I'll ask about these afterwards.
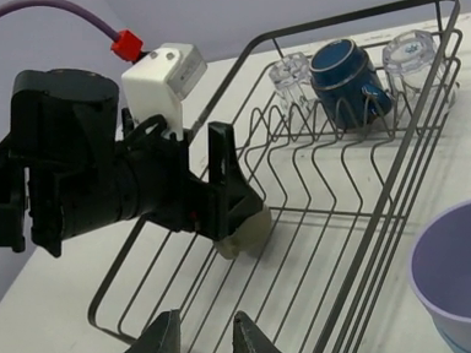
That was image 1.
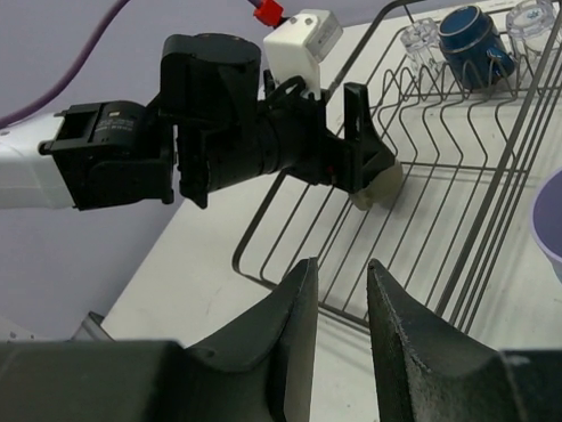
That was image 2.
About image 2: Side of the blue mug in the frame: right.
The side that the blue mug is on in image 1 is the right.
